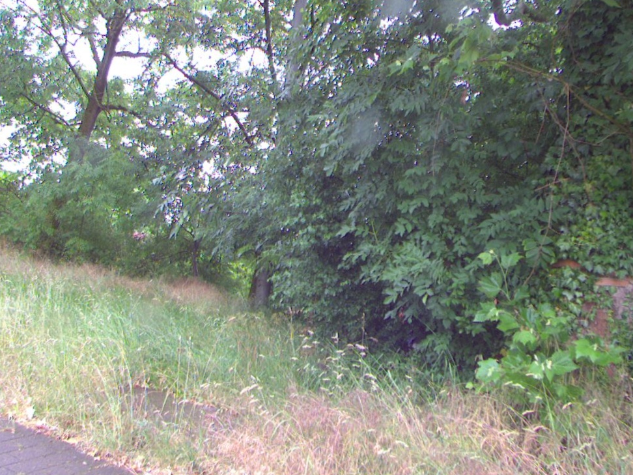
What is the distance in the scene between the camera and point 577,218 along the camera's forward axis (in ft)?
14.2

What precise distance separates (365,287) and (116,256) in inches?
468

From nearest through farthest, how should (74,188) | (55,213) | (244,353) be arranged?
(244,353)
(74,188)
(55,213)

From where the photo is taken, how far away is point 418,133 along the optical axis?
464 cm

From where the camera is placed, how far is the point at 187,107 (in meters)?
12.6

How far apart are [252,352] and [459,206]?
2.35 meters

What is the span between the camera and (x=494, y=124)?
4751mm

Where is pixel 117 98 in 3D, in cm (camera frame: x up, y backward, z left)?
(329, -1574, 491)

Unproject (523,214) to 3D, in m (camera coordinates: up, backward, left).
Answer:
(0.14, -4.24, -1.34)

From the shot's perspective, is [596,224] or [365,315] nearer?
[596,224]

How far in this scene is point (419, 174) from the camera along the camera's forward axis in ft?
14.5

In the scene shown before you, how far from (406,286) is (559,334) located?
3.45 feet

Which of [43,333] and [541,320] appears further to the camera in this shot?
[43,333]

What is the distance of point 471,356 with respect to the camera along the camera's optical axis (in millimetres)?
4790

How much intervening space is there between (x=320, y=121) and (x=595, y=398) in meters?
2.85

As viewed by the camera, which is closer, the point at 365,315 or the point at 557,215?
the point at 557,215

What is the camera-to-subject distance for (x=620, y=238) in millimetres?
4227

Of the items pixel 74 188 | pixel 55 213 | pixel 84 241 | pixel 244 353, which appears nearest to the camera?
pixel 244 353

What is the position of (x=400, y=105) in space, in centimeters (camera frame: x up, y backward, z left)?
(83, -426, -55)

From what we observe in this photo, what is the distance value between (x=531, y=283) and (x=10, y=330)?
15.8ft

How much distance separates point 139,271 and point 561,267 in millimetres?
13474

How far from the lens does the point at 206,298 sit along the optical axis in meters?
14.0

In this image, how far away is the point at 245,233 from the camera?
44.7ft
